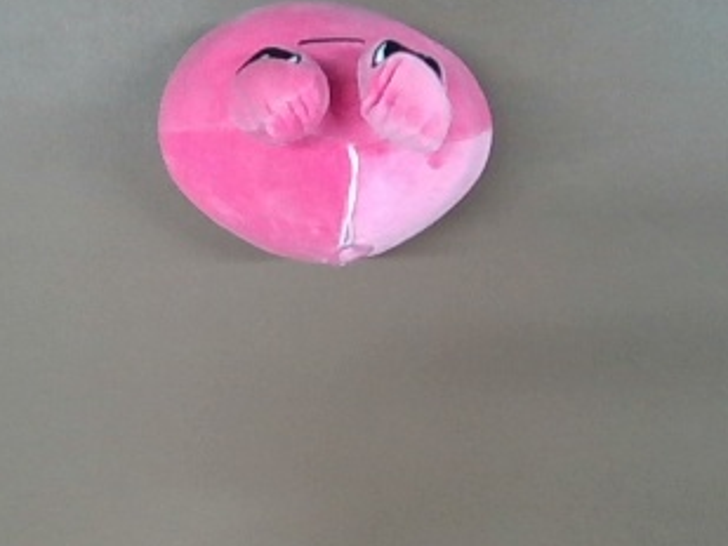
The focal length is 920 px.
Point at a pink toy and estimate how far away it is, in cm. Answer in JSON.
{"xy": [326, 163], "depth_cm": 47.9}
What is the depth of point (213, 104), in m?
0.494
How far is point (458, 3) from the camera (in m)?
0.589
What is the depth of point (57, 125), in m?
0.612
